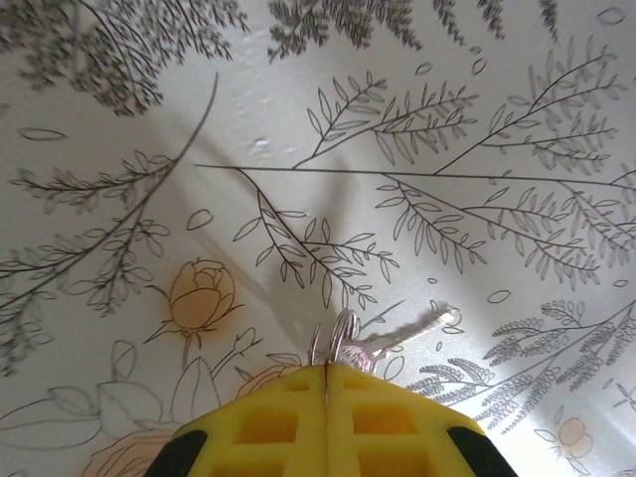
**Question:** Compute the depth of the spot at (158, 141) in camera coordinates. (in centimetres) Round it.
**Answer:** Roughly 9 centimetres from the viewpoint.

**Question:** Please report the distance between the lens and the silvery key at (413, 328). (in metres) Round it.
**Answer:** Estimated at 0.12 metres.

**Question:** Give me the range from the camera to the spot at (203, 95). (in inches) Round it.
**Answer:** 4 inches.

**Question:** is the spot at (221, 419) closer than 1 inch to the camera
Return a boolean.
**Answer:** false

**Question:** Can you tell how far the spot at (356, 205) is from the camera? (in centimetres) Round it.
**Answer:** Maybe 11 centimetres.

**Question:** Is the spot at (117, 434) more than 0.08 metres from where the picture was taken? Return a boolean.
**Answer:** true

